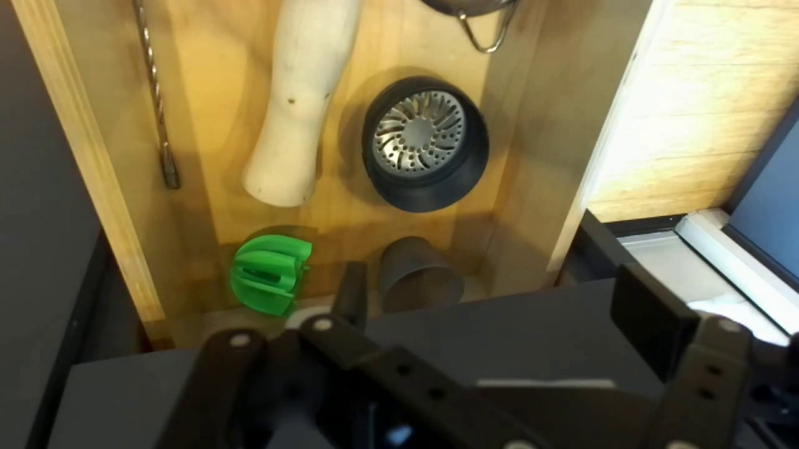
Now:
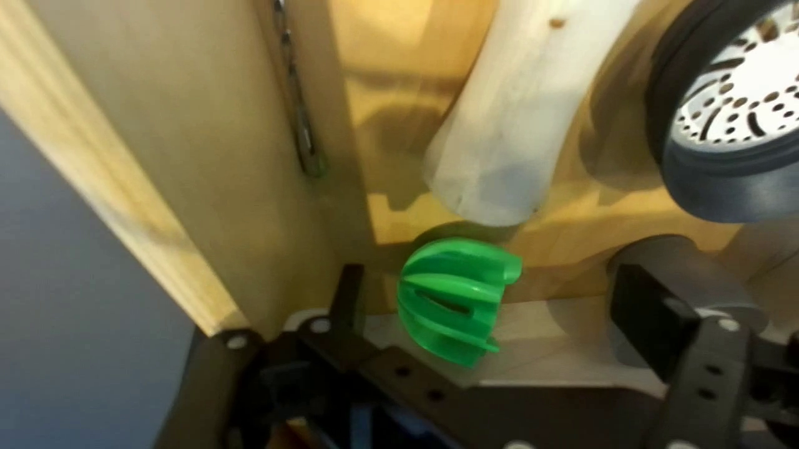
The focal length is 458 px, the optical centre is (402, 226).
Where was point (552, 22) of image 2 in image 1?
[289, 100]
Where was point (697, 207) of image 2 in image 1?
[397, 202]
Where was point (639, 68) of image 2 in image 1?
[359, 130]
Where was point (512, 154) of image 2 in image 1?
[284, 164]
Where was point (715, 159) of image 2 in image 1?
[409, 180]
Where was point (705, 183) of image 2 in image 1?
[401, 191]
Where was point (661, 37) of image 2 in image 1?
[365, 115]
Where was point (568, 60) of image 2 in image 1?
[301, 117]
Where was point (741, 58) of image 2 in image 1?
[403, 126]
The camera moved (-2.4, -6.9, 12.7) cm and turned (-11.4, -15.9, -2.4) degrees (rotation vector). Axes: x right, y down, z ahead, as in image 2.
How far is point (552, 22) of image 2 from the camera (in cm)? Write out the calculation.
Same point in image 1: (289, 100)
Lens distortion: small
Without the rotation = (289, 100) rotated by (11.4, 15.9, 2.4) degrees = (423, -3)
Shift in x = 423 - 552 = -129 px
Pixels from centre = 423 - 402 = 21 px
Depth = (focal length * move right - pixels from centre * move ahead) / shift = (458 * (-2.4) - 21 * 12.7) / (-129) = (-1099.2 - 266.7) / (-129) = -1365.9 / (-129) = 10.6 cm
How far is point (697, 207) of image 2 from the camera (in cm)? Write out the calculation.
Same point in image 1: (397, 202)
Lens distortion: small
Without the rotation = (397, 202) rotated by (11.4, 15.9, 2.4) degrees = (533, 108)
Shift in x = 533 - 697 = -164 px
Pixels from centre = 533 - 402 = 131 px
Depth = (focal length * move right - pixels from centre * move ahead) / shift = (458 * (-2.4) - 131 * 12.7) / (-164) = (-1099.2 - 1663.7) / (-164) = -2762.9 / (-164) = 16.8 cm
